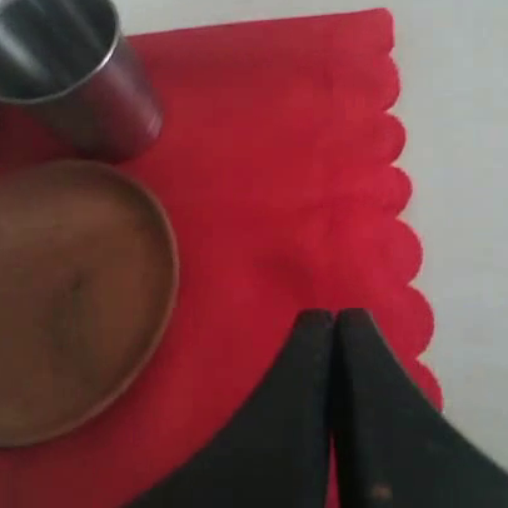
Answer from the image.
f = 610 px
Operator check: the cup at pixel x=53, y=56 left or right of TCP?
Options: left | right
left
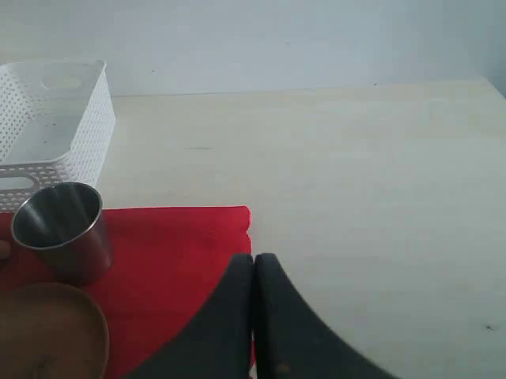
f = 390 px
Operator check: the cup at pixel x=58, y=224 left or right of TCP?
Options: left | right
left
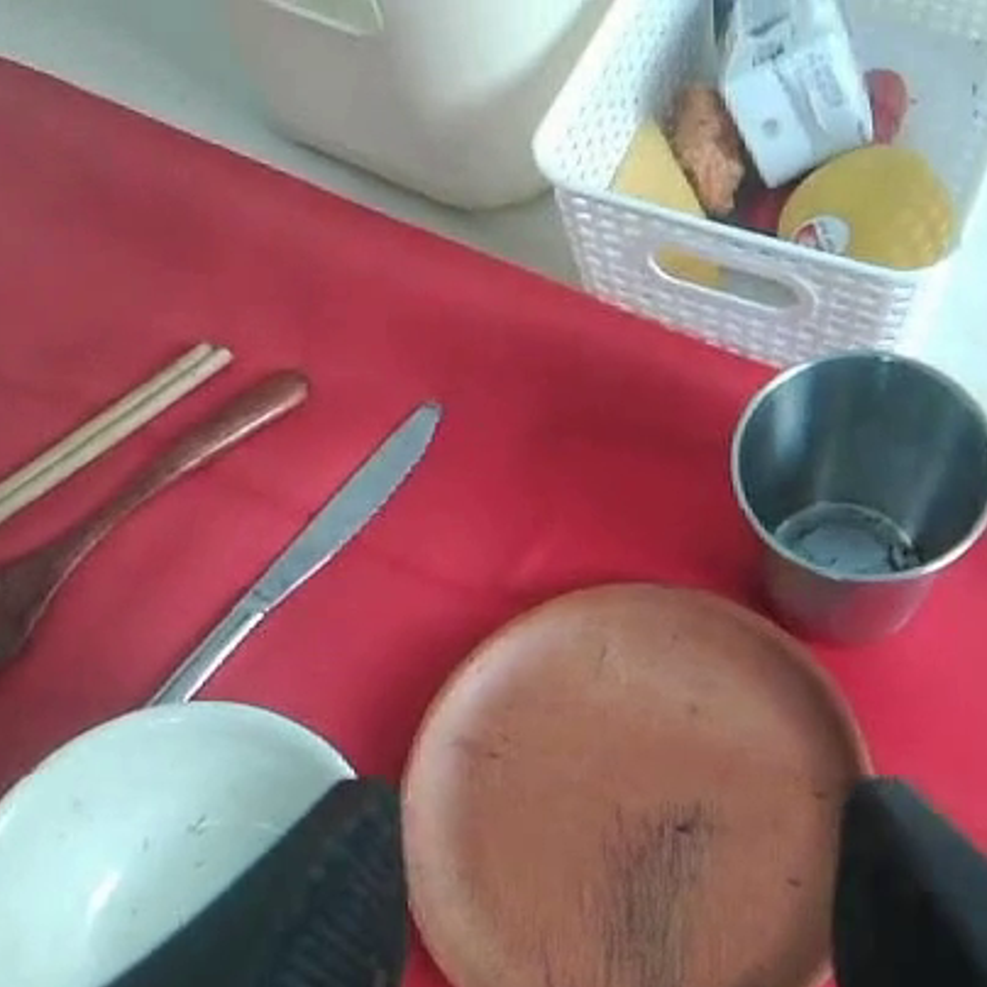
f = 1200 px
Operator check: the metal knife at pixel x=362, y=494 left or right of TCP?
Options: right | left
left
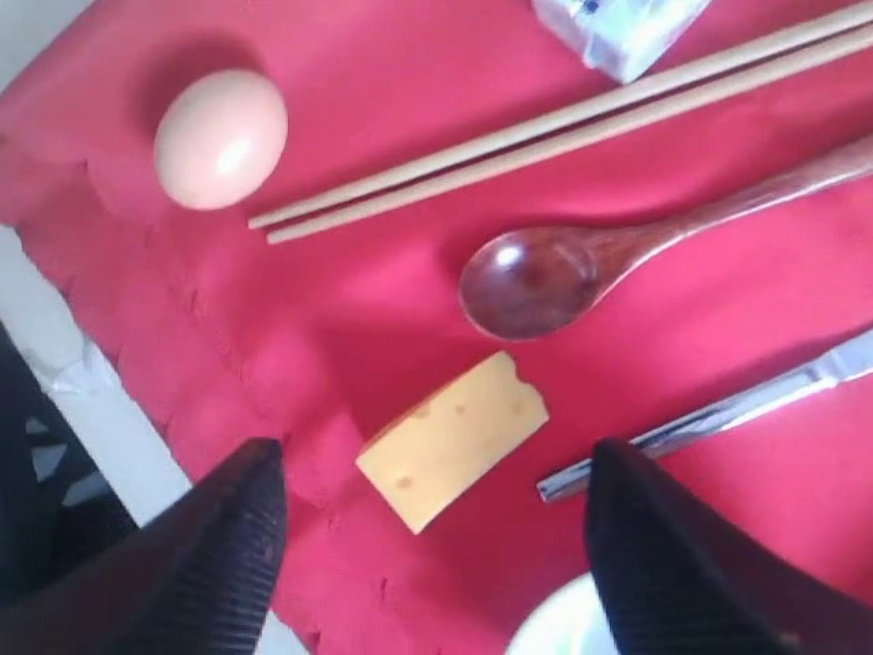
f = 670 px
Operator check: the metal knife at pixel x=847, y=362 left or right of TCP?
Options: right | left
right
